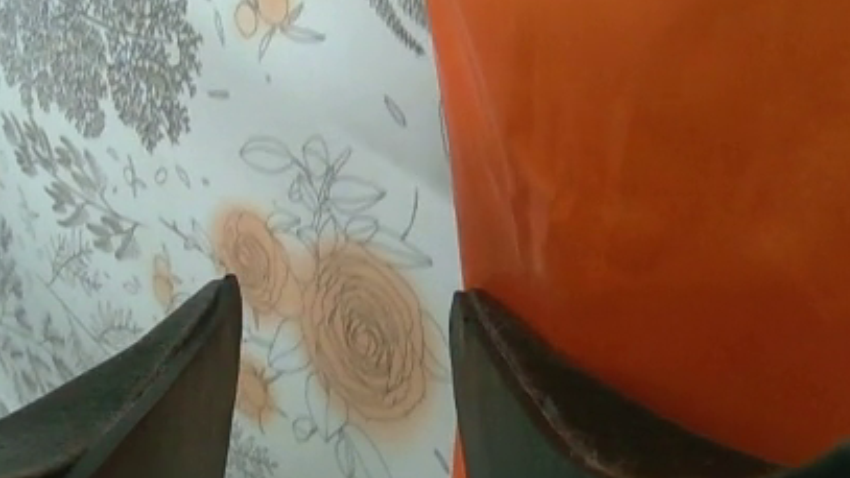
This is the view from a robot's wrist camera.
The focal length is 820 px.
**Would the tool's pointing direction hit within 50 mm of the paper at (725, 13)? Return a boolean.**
false

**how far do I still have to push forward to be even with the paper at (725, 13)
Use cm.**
0.6 cm in the pointing direction.

